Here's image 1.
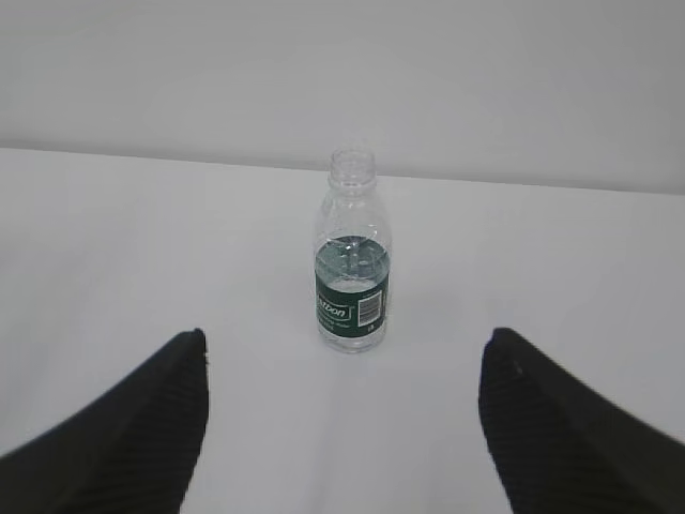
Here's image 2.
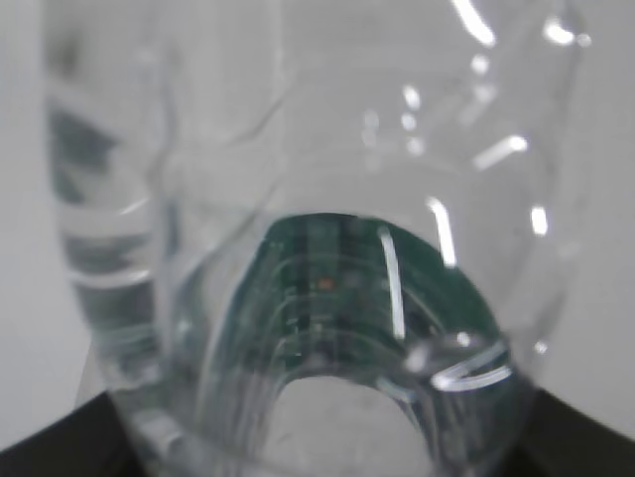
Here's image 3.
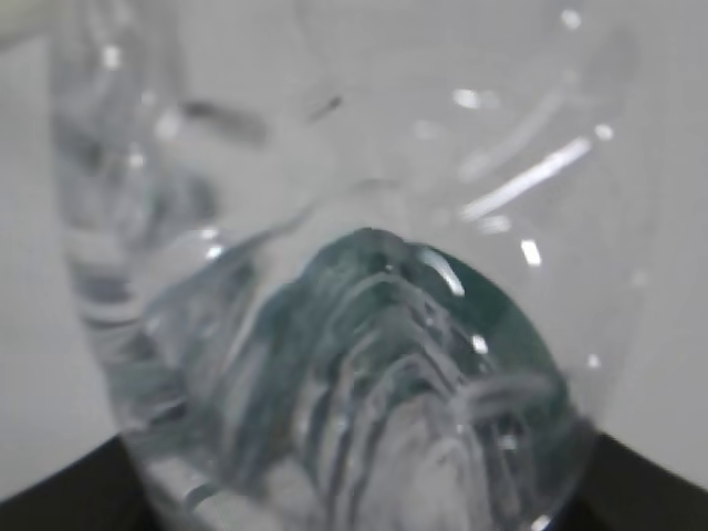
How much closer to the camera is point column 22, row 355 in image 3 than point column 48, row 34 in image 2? 8.6 cm
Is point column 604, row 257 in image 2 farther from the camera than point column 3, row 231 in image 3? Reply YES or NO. YES
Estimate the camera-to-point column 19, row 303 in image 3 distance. 24.3 cm
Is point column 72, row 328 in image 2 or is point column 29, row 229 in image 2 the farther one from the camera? point column 72, row 328 in image 2
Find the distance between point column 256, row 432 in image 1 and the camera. 38.5 cm
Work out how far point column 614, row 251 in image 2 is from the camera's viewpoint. 30.7 cm
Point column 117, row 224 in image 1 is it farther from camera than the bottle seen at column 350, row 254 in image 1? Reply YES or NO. YES
